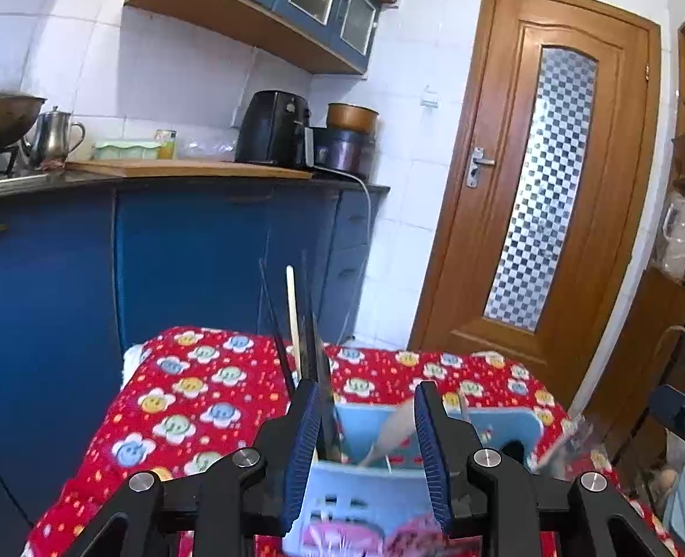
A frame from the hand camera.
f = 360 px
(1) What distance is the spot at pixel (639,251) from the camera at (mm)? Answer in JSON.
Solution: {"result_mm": 1104}
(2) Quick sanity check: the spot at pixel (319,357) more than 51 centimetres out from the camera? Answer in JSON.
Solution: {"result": false}
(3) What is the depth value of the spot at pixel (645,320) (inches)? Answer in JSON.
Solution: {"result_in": 36.9}
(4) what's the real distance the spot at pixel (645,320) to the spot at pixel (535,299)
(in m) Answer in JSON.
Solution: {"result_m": 0.518}
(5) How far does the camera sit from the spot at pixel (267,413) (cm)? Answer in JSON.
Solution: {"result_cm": 34.9}
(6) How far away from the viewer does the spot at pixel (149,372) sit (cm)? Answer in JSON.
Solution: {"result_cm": 36.3}
